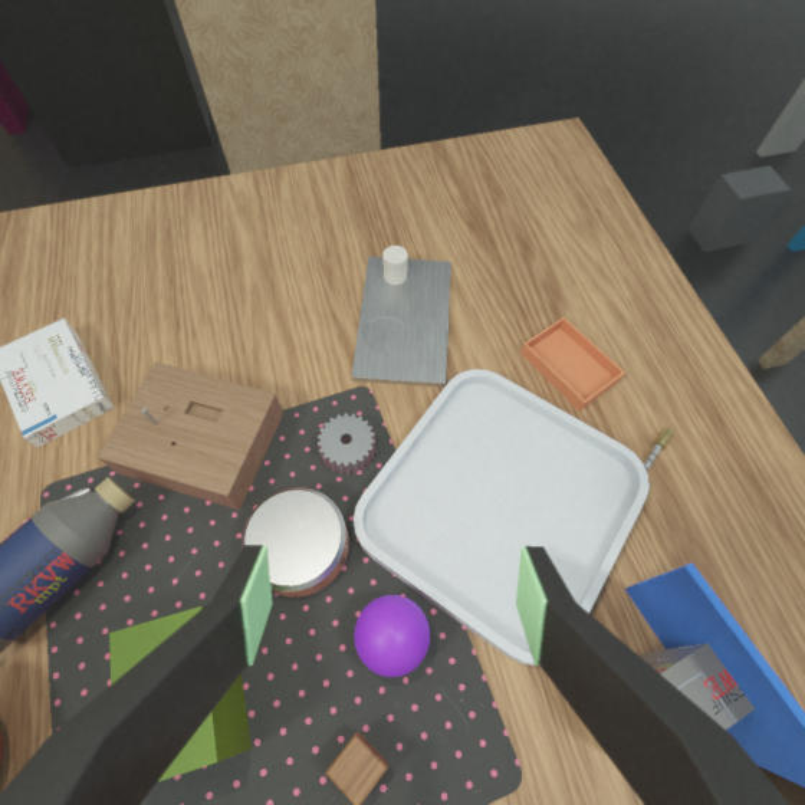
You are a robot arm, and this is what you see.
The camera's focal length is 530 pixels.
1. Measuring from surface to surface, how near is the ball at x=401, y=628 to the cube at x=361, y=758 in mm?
40
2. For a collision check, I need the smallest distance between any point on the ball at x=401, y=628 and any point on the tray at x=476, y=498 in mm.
14
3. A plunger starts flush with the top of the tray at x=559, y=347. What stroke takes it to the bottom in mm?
15
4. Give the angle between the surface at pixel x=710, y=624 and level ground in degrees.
80
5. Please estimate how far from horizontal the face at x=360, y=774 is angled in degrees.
0
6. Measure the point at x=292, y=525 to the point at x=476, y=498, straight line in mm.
163
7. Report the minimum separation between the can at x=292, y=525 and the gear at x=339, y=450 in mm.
30
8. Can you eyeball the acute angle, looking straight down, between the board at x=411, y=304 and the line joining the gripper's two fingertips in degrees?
86
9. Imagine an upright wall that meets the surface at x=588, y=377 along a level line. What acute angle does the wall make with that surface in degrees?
90
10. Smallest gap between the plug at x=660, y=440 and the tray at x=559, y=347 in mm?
63
